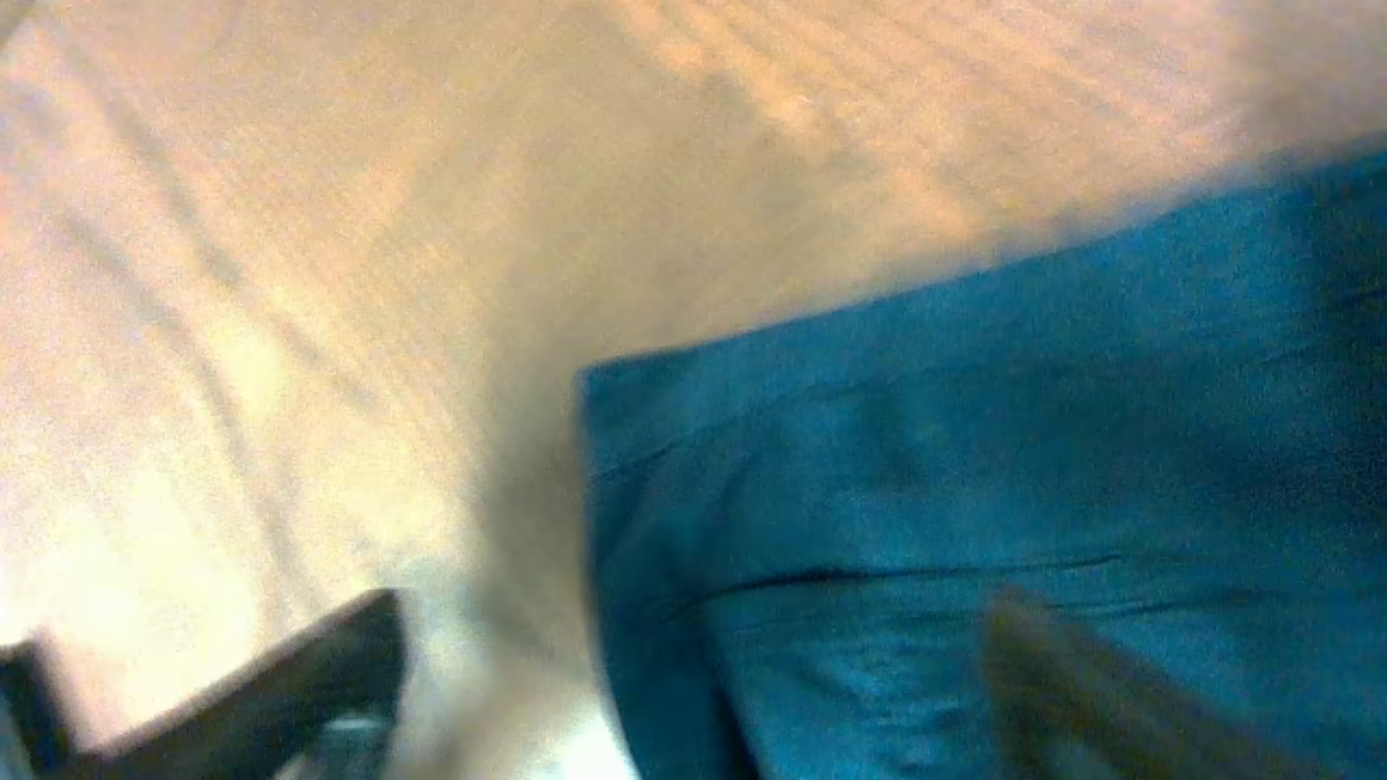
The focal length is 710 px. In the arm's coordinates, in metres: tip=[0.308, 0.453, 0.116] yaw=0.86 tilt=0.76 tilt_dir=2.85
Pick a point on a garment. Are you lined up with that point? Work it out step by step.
Garment: at (1076, 425)
Where the gripper would land if lowered vertically: (835, 606)
Offset right in the picture ~ 0.067 m
Offset up in the picture ~ 0.048 m
Picture right, in the arm's axes = (cos(yaw), sin(yaw)) = (cos(0.86), sin(0.86)) = (0.652, 0.758)
Picture up, in the arm's axes = (-sin(yaw), cos(yaw)) = (-0.758, 0.652)
Move = offset right * picture right + offset up * picture up = 0.067 * (0.652, 0.758) + 0.048 * (-0.758, 0.652) = (0.007, 0.082) m
New position = tip + move = (0.308, 0.453) + (0.007, 0.082) = (0.315, 0.535) m
Length of the move = sqrt(0.007**2 + 0.082**2) = 0.082 m
Lined up (within 0.02 m)? 0.082 >= 0.02, so no
